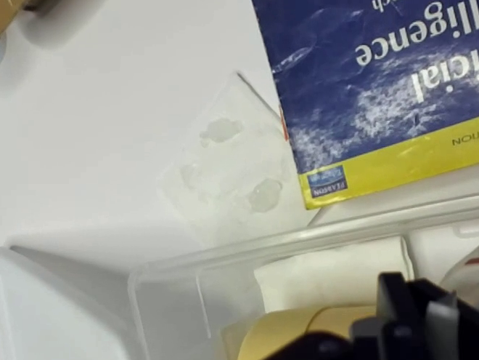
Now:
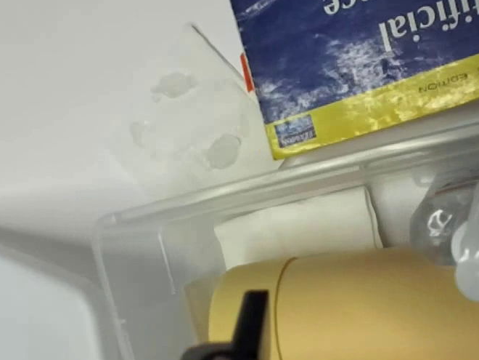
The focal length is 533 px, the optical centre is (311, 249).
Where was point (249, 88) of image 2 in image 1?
[285, 137]
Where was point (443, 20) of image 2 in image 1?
[478, 69]
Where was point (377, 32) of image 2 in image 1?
[409, 83]
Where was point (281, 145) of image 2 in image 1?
[313, 195]
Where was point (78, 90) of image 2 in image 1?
[136, 134]
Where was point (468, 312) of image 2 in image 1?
out of view
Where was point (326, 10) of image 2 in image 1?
[358, 61]
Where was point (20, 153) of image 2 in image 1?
[87, 191]
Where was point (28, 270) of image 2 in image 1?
[81, 307]
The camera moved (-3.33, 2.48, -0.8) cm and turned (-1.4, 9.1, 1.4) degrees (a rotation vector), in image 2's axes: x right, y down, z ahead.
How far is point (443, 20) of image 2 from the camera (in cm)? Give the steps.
Match in image 1: (478, 69)
Lens distortion: small
Without the rotation = (478, 69) rotated by (1.4, -9.1, -1.4) degrees = (385, 58)
Parallax in x = 385 − 443 = -58 px
Pixels from centre = 385 − 311 = 74 px
Depth = (focal length × move right − pixels from centre × move ahead) / parallax = (533 × (-3.33) − 74 × (-0.8)) / (-58) = (-1774.89 − (-59.2)) / (-58) = -1715.69 / (-58) = 29.6 cm
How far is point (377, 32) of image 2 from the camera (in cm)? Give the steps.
Match in image 1: (409, 83)
Lens distortion: small
Without the rotation = (409, 83) rotated by (1.4, -9.1, -1.4) degrees = (320, 70)
Parallax in x = 320 − 377 = -57 px
Pixels from centre = 320 − 311 = 9 px
Depth = (focal length × move right − pixels from centre × move ahead) / parallax = (533 × (-3.33) − 9 × (-0.8)) / (-57) = (-1774.89 − (-7.2)) / (-57) = -1767.69 / (-57) = 31.0 cm
